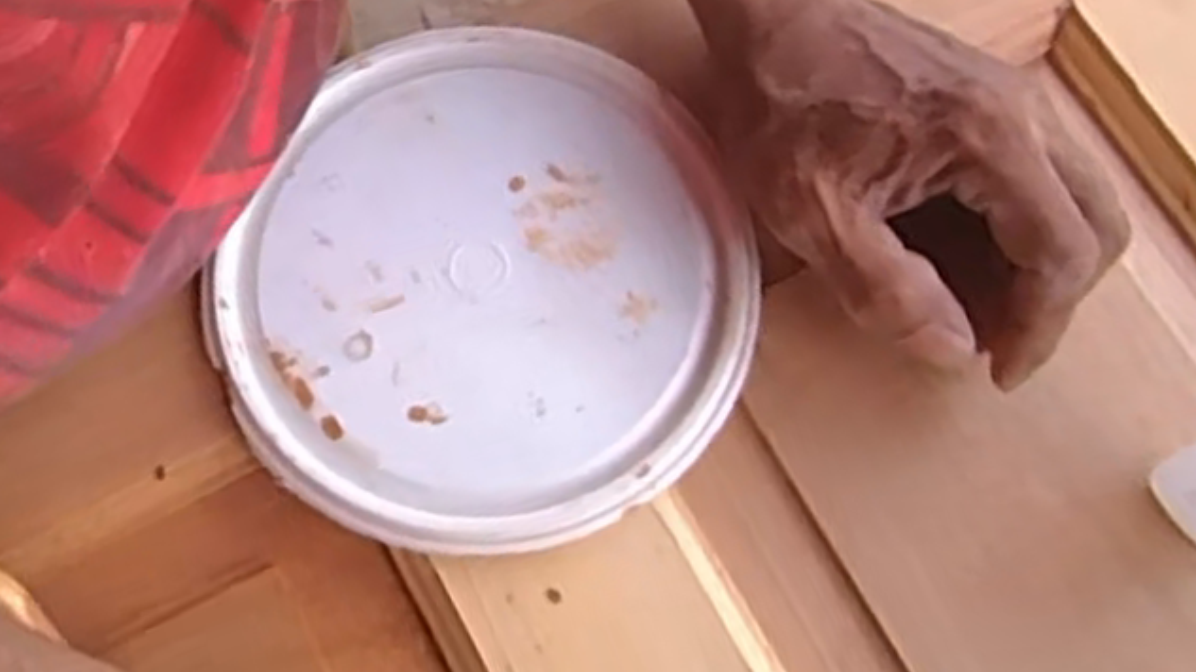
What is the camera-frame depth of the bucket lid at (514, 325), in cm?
44.7
